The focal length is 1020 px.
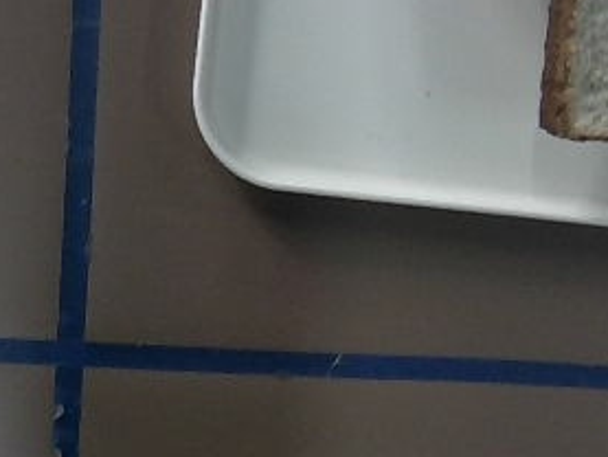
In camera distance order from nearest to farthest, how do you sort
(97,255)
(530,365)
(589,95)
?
(589,95), (97,255), (530,365)

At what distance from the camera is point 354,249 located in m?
0.40

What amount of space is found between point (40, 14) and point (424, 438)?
0.725 ft

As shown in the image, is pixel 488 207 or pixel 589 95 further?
pixel 488 207

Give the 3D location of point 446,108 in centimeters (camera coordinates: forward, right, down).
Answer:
(39.3, 5.4, -4.5)

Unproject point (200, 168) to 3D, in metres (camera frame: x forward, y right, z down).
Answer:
(0.386, -0.039, -0.023)

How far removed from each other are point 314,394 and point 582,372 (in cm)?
10.8

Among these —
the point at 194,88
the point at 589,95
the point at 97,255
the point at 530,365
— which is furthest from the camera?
the point at 530,365

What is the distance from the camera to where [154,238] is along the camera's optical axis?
0.39m

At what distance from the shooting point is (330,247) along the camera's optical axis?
39.7 centimetres

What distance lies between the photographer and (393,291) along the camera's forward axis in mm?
401

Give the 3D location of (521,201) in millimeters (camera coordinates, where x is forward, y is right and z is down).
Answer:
(398, 83, -10)

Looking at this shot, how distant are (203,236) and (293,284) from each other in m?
0.04

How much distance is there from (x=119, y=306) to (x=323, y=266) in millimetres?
81

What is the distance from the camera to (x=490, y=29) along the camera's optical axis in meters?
0.39

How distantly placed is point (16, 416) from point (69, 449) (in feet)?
0.08

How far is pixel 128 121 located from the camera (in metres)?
0.38

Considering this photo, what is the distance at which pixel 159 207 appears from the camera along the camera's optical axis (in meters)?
0.39

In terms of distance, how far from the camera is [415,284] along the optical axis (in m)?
0.40

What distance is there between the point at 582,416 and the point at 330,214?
0.13 metres

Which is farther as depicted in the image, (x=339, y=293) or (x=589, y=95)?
(x=339, y=293)

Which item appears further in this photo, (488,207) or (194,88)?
(488,207)

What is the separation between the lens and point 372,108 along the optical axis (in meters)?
0.39
